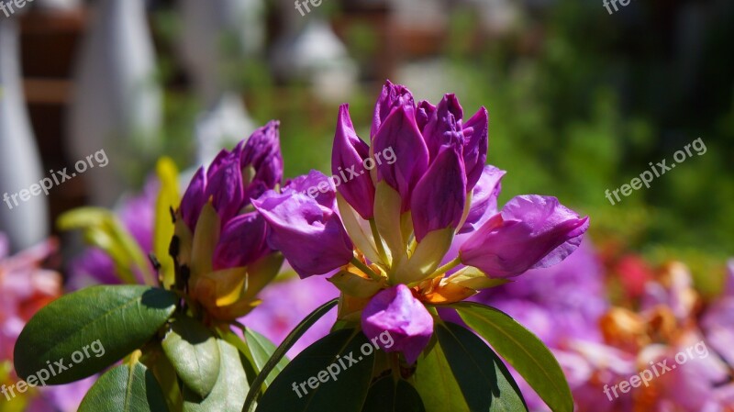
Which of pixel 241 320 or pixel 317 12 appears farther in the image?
pixel 317 12

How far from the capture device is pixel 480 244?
0.47 metres

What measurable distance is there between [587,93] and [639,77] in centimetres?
112

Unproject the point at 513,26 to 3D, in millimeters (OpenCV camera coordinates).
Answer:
(850, -1045, 4711)

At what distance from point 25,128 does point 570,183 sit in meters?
2.33

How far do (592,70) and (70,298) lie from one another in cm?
463

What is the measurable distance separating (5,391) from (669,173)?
3.81 metres

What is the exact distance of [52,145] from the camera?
293 centimetres

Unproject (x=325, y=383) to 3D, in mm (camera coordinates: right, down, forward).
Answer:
(-22, 93, 425)

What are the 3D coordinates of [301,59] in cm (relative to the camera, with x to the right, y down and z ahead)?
(-22, -50, 277)

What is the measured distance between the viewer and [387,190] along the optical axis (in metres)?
0.46

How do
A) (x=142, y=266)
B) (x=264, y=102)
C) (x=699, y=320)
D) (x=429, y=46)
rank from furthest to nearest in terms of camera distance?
1. (x=429, y=46)
2. (x=264, y=102)
3. (x=699, y=320)
4. (x=142, y=266)

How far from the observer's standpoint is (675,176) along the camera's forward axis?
12.4 ft

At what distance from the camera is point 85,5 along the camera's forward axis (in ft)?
9.20

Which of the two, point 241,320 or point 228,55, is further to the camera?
point 228,55

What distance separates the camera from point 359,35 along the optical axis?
250 centimetres

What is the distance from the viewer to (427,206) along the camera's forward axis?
17.5 inches

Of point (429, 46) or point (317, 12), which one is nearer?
point (317, 12)

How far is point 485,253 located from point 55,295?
0.73m

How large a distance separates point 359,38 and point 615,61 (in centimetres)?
355

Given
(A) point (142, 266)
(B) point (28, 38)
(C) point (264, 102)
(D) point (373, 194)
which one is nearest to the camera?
(D) point (373, 194)

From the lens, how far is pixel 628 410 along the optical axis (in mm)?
824

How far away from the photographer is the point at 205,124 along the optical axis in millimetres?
2305
